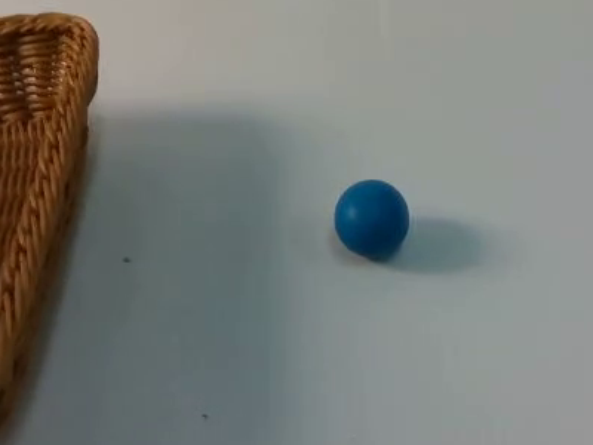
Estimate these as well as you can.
> From where this photo was taken, how far away is the small blue ball @ (x=371, y=215)? Measure in cm.
49.0
> Distance of the spot at pixel (x=432, y=417) from the lens? Measure in cm.
44.1
> If you stretched a string from the spot at pixel (x=414, y=178) straight to the small blue ball @ (x=371, y=215), how long would it be? Measure in cm.
8.5
> What is the distance between the camera and the spot at pixel (x=150, y=83)? Measure in cm.
64.6
> how far is the spot at pixel (x=319, y=184) from the spot at pixel (x=535, y=101) in real life
Measure in cm.
16.3
> Which is closer: the spot at pixel (x=466, y=288), the spot at pixel (x=129, y=181)?
spot at pixel (x=466, y=288)
> The spot at pixel (x=129, y=181) is how far from the spot at pixel (x=432, y=417)? Measure in cm.
25.0
